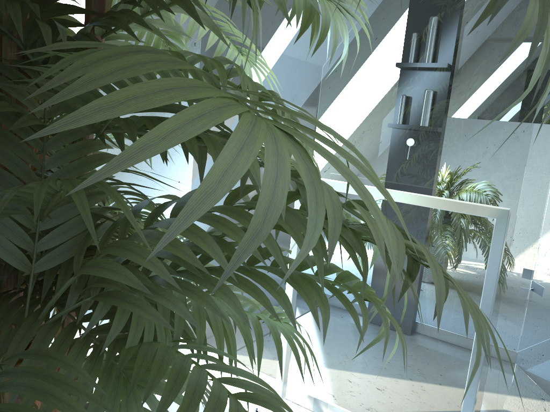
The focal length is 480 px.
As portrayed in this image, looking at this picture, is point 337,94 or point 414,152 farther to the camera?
point 337,94

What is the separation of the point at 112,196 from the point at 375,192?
1.14 meters

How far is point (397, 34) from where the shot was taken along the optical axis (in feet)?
4.75

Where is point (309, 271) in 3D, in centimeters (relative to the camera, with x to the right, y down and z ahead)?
(12, 23, 170)

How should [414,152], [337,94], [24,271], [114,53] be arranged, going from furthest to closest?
[337,94] → [414,152] → [24,271] → [114,53]

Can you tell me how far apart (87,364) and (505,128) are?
124 centimetres

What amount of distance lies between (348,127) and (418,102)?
24 centimetres

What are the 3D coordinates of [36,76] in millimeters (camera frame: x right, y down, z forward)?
(-240, -130, 481)

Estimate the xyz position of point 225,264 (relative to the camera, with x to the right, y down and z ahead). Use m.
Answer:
(-0.04, 0.05, 0.39)

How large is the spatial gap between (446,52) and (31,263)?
1260mm

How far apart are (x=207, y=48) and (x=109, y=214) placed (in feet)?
1.60

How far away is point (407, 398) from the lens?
153cm

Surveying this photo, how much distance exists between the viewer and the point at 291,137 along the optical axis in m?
0.20

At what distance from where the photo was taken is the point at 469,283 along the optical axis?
1.39 metres

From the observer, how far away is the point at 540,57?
1.32 feet

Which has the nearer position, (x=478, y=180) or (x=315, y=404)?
(x=478, y=180)

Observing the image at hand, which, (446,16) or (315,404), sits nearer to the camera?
(446,16)

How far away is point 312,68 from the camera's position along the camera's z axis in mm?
1617

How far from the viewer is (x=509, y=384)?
81.8 inches

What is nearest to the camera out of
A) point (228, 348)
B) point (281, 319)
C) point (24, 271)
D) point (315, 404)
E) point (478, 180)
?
point (24, 271)

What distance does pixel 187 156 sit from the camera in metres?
0.46

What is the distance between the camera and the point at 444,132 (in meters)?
1.40

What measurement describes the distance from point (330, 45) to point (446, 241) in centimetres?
73
